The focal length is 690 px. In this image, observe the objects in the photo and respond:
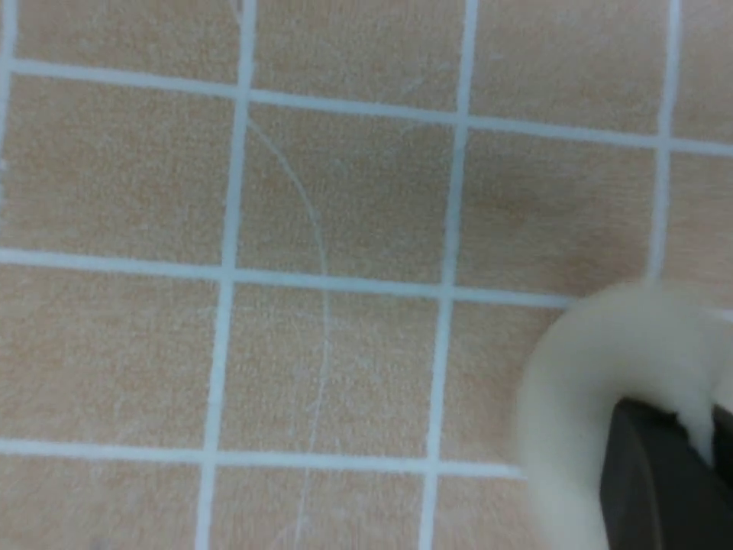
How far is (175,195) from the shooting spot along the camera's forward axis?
0.489ft

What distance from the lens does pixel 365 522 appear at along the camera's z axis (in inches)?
5.96

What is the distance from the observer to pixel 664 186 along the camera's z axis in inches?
6.26

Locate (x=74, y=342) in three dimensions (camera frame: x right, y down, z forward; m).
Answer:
(-0.061, 0.014, 0.147)

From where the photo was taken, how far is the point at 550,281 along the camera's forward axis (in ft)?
0.512

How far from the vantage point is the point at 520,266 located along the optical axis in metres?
0.156

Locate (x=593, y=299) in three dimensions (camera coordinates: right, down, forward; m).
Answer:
(0.051, 0.005, 0.152)

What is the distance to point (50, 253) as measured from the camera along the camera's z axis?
0.481 feet

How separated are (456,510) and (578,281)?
0.193ft

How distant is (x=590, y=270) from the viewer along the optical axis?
15.7cm

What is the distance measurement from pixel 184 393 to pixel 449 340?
0.192ft

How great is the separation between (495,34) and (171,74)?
7.2 cm

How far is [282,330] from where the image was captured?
0.494 feet

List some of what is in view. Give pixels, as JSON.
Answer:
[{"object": "soft bun", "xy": [608, 359]}]

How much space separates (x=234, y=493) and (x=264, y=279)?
0.151 ft
